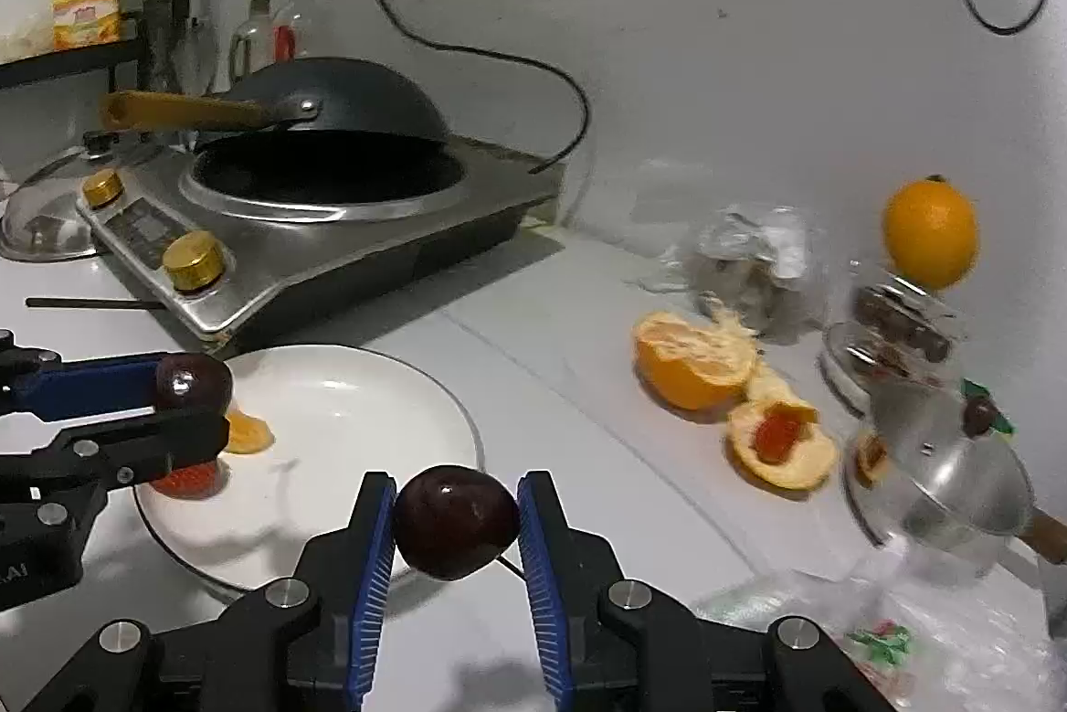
If you widened the canvas to add room next to the whole orange at x=932, y=242 on the side away from the dark cherry at x=455, y=518, which edge would you extend, left or right? -> right
Reading the picture upward from its lower edge, which comes last, the whole orange at x=932, y=242 or the dark cherry at x=455, y=518? -> the whole orange
Would the horizontal pixel coordinate of the centre be larger than that of the whole orange at x=932, y=242? -> no
In a coordinate system for this image where y increases upward, would the whole orange at x=932, y=242 get a lower y value than the dark cherry at x=455, y=518? -> no
